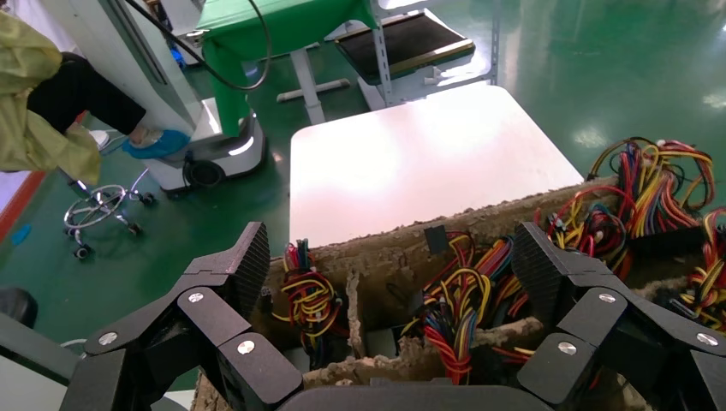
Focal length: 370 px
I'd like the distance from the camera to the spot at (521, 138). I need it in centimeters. 85.2 cm
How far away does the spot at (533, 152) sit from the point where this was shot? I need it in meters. 0.811 m
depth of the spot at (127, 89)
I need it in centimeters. 168.2 cm
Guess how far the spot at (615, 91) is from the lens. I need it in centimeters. 202.8 cm
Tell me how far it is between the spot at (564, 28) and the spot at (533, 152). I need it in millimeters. 2415 mm
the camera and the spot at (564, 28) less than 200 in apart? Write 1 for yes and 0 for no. 1
